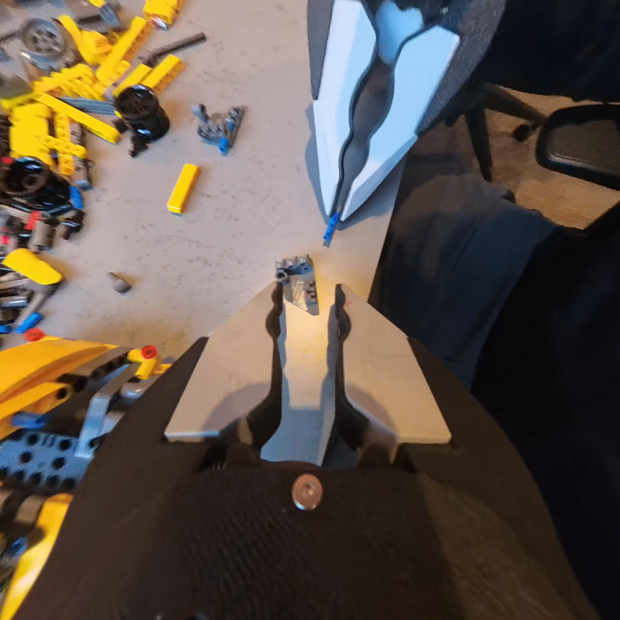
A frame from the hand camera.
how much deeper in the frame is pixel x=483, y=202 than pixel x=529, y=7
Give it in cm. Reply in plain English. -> Pixel x=483, y=202 is farther by 10.6 centimetres.
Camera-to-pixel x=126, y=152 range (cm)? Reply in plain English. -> The depth is 20.2 centimetres.
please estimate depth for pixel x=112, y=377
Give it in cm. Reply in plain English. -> 14.0 centimetres, roughly.
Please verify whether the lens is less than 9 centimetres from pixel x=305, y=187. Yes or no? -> no
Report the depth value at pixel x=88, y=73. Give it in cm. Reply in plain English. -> I'd estimate 20.9 centimetres.
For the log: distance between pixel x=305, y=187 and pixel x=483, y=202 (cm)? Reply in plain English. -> Around 22.0 centimetres, point to point.
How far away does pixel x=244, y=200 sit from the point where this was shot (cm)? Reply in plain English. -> 19.5 centimetres or so.
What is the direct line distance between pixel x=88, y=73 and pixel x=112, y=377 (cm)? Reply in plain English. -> They're about 24.7 centimetres apart.
